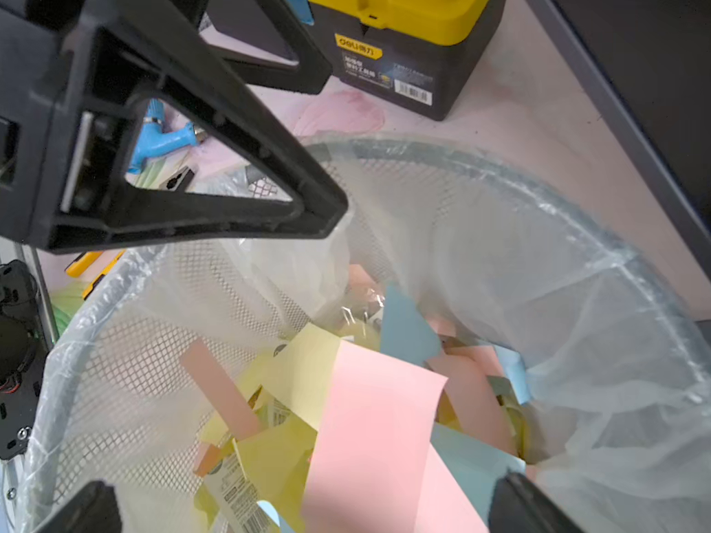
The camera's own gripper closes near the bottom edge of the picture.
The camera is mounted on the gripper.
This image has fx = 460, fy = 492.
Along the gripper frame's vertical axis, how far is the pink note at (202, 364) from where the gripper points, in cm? You'd move 8.2 cm down.
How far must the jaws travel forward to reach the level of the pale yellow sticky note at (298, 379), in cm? 15.3 cm more.
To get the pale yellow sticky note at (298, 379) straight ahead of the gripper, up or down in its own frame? You'd move down.
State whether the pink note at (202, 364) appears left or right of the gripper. I'm going with left.
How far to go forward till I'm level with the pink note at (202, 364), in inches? Roughly 5.2 in.
